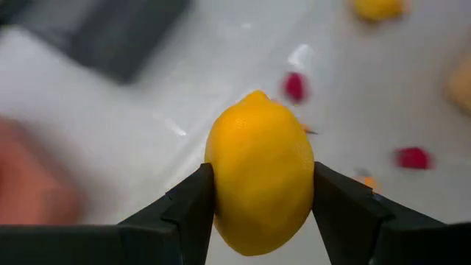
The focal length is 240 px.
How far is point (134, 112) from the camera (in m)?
0.328
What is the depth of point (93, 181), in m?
0.314
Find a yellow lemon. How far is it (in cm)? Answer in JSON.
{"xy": [377, 10], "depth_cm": 31.9}
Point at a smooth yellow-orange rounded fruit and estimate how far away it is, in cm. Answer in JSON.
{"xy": [259, 154], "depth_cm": 9.1}
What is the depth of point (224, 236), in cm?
10.0
